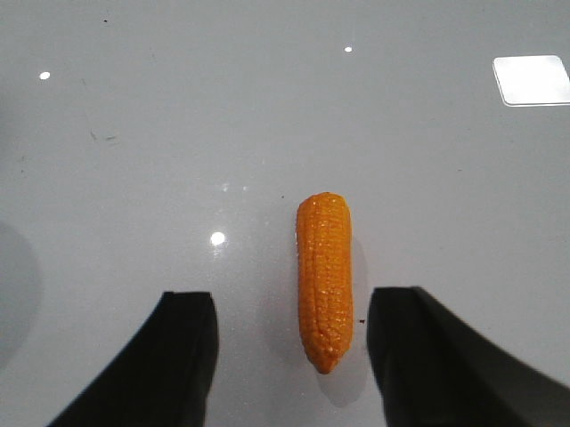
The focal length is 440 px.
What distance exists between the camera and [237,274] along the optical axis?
362 millimetres

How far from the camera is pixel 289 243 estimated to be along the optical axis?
374 millimetres

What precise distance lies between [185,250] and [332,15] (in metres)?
0.356

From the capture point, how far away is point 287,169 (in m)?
0.420

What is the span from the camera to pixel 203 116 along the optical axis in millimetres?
470

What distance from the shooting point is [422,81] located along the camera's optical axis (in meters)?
0.470

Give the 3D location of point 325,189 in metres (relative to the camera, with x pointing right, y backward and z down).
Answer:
(0.040, -0.402, -0.012)

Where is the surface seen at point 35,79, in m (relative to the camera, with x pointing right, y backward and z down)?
(-0.297, -0.532, -0.149)

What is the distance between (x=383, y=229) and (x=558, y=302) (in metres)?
0.137

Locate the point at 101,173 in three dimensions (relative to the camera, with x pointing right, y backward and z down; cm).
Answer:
(-17.8, -43.7, -2.9)

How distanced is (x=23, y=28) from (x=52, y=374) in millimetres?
490

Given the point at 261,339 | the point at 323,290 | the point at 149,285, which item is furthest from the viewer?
the point at 149,285

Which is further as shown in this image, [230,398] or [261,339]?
[261,339]

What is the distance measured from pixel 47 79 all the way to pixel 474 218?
497 millimetres

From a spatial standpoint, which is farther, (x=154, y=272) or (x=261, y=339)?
(x=154, y=272)

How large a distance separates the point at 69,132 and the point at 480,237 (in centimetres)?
41.8

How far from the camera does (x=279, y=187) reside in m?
0.408

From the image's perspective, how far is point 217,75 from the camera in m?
0.506

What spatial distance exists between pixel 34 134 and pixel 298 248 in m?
0.333

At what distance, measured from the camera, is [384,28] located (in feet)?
1.727

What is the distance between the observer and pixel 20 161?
1.497 feet

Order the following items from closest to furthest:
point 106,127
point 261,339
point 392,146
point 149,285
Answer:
point 261,339 < point 149,285 < point 392,146 < point 106,127

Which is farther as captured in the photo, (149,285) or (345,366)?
(149,285)
